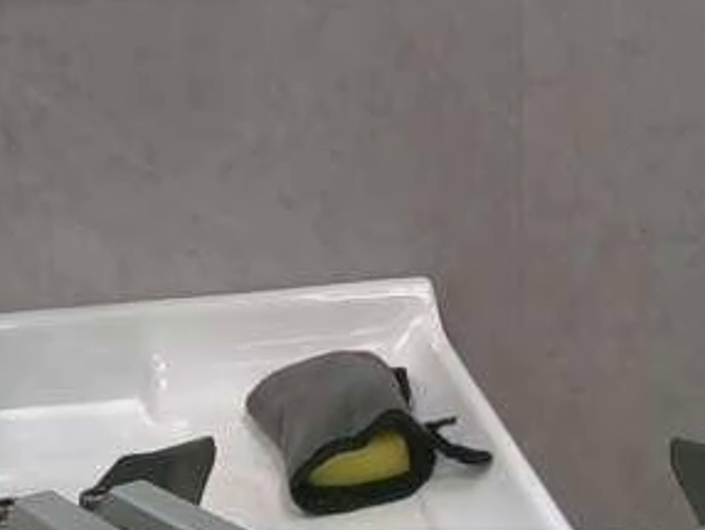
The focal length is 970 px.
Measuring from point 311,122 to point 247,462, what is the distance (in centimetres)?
25.7

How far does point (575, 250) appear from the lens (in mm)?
793

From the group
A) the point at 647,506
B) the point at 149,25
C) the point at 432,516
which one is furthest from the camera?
the point at 647,506

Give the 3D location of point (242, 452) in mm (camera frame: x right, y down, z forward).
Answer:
(-74, 126, 659)

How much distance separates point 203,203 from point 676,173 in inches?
15.19

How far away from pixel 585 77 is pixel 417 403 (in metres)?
0.290

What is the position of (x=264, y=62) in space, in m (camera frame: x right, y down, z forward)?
(-0.064, -0.150, 0.714)

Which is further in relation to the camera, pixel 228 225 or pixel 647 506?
pixel 647 506

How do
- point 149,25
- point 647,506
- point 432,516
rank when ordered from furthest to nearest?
point 647,506, point 149,25, point 432,516

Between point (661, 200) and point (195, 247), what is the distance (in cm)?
38.2

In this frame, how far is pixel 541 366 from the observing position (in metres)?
0.818

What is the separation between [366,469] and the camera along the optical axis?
56.4 centimetres

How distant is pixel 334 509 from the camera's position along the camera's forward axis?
0.567 m

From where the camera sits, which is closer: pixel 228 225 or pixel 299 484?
pixel 299 484

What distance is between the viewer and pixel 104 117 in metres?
0.708

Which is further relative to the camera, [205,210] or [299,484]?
[205,210]

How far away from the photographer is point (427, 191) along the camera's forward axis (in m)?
0.760

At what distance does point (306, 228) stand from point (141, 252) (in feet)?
0.416

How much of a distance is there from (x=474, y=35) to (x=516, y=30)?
34 mm

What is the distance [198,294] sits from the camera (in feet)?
2.479

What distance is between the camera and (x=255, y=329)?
29.05 inches

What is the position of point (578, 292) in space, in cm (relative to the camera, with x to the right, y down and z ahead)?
(19.0, 2.3, 80.4)

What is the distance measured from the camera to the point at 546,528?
0.480 metres
